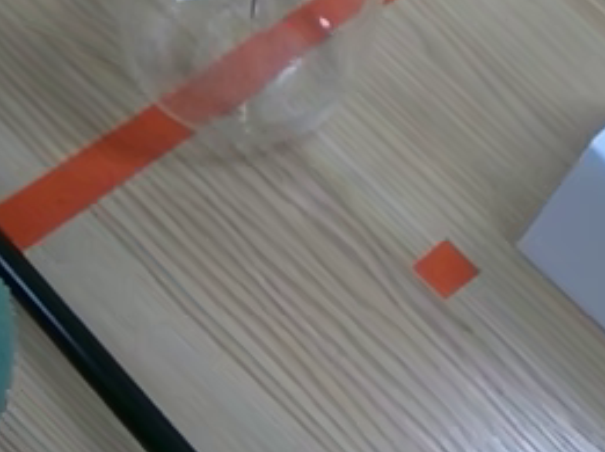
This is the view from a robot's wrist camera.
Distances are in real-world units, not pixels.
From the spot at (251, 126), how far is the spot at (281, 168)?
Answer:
2.6 cm.
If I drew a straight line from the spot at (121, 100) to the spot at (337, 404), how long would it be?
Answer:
14.4 cm.
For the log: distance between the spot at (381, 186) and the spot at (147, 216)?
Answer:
8.9 cm.
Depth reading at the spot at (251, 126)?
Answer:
34.0 cm.
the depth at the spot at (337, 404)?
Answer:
31.8 cm.
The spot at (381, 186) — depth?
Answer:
36.1 cm.
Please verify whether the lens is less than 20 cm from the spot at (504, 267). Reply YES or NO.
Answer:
NO.
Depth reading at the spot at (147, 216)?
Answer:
34.3 cm.
